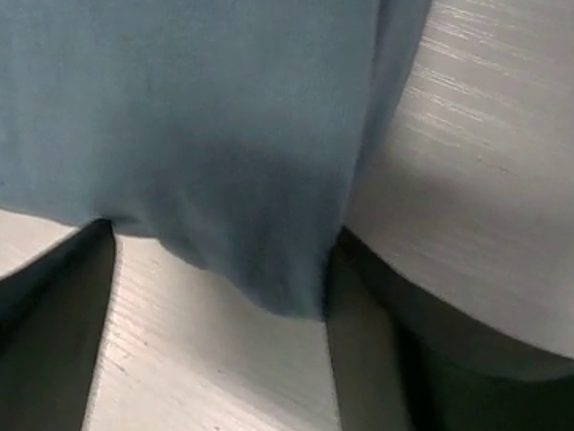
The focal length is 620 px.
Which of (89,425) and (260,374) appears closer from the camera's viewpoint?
(260,374)

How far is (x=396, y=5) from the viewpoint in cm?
12.0

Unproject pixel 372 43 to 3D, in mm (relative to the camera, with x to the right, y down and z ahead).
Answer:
(17, -35, 124)

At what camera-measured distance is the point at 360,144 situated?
0.443 feet

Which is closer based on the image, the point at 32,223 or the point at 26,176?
the point at 26,176

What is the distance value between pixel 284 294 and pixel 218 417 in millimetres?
63

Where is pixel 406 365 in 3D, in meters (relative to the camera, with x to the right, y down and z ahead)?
(0.014, 0.018, 0.078)

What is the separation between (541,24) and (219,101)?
0.069 metres

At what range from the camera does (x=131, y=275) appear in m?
0.189

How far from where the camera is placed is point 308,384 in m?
0.174

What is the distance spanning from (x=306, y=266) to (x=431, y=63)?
56 mm

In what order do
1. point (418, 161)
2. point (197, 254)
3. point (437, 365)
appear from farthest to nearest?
point (197, 254), point (418, 161), point (437, 365)

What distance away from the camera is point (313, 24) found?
12.6 centimetres

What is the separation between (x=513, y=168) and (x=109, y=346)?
0.471 feet

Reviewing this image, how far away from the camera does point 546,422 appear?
0.164ft

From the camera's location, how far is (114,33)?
145 mm

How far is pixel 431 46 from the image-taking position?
0.122 metres

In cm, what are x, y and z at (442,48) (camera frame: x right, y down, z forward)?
(3.0, -3.3, 12.1)

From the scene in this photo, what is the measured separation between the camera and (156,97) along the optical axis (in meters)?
0.147

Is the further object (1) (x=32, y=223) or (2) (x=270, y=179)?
(1) (x=32, y=223)

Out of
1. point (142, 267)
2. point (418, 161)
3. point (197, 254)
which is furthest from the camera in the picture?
point (142, 267)

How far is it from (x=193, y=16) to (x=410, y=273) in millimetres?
77

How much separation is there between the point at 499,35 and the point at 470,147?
2.3 cm
